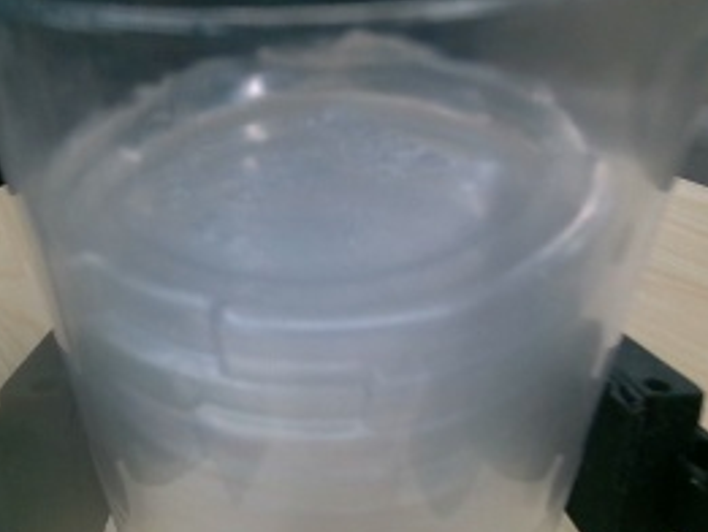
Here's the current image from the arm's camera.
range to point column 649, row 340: 28.8 centimeters
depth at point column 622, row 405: 8.0 centimeters
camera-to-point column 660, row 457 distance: 7.9 centimeters
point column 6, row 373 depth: 26.4 centimeters
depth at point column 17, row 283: 31.5 centimeters
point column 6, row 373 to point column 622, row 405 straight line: 27.5 centimeters
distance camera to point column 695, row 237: 35.0 centimeters
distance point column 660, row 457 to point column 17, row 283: 33.0 centimeters
